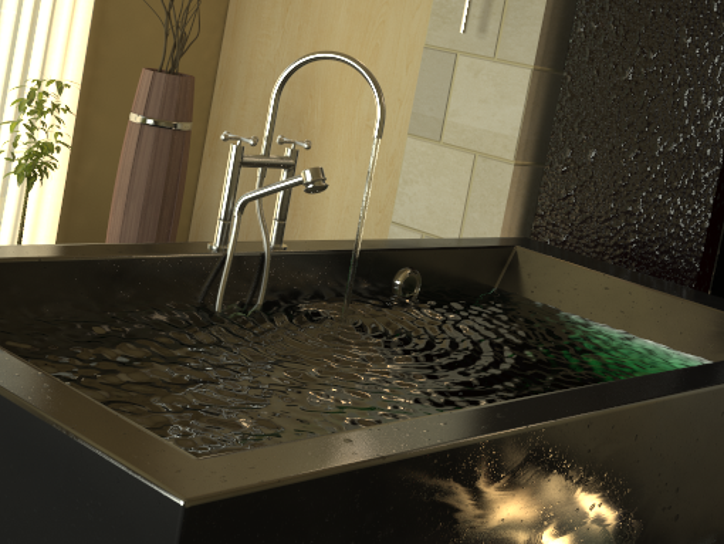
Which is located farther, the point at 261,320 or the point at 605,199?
the point at 605,199

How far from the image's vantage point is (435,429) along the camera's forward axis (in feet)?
5.85

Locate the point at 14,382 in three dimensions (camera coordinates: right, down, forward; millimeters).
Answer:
(-447, 141, 1662)

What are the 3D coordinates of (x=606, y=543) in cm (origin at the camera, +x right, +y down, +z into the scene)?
(41, 45, 215)

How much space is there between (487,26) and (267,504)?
280cm

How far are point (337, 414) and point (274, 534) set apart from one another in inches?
24.5

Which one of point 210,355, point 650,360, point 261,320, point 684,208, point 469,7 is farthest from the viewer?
point 469,7

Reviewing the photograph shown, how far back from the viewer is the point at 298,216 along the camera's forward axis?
5.10m

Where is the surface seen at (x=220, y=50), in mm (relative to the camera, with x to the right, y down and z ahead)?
(-611, -956, 5398)

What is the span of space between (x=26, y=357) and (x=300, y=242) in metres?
0.94

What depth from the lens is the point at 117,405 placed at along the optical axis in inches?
78.1

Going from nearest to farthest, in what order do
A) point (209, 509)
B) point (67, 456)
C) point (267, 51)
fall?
point (209, 509) → point (67, 456) → point (267, 51)

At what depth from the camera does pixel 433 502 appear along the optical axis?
5.71ft

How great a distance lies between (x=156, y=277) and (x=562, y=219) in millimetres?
1692

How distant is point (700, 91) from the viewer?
3.56 meters

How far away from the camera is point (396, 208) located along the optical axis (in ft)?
14.2

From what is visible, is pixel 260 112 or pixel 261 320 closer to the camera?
pixel 261 320

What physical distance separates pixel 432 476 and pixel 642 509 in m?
0.65

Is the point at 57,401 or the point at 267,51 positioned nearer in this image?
the point at 57,401

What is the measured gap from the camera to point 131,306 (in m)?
2.53

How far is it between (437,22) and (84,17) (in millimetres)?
1479

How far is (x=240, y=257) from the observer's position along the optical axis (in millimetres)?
2717

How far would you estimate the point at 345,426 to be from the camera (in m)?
2.08
